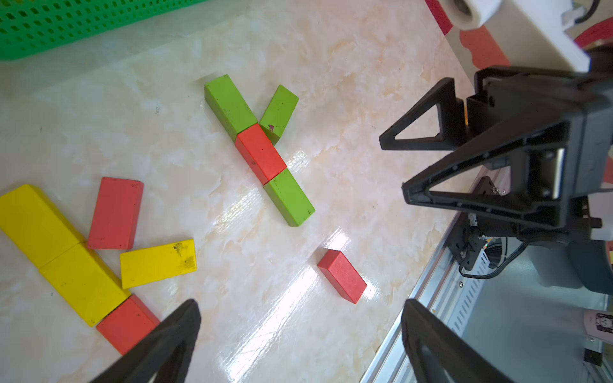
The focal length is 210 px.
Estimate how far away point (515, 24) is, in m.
0.104
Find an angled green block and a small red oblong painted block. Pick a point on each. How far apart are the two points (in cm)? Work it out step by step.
Angled green block: at (275, 118), depth ≈ 25.8 cm
Small red oblong painted block: at (254, 145), depth ≈ 24.3 cm
Gap across the image ≈ 4.0 cm
Depth gap = 25.8 - 24.3 = 1.5 cm
Straight-line distance = √(gap across the image² + depth gap²) = √(4.0² + 1.5²) = 4.3 cm
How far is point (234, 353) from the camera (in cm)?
22.8
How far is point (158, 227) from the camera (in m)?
0.219
